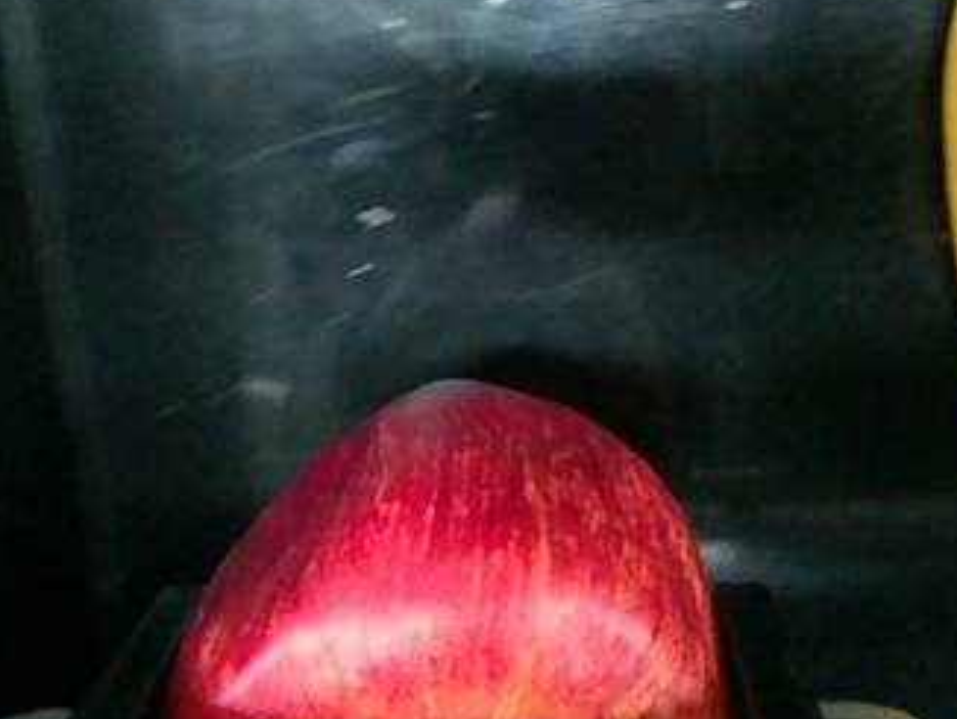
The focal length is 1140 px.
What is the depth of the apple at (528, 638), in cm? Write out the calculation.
Real size ≈ 6.0 cm
Opposite edges: (186, 638), (714, 638)
Size in the image = 714 - 186 = 528 px
Depth = focal length · real size / size in the image = 1140 · 6.0 / 528 = 13.0 cm
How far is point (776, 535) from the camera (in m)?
0.195
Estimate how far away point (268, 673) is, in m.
0.120
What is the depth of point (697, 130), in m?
0.178
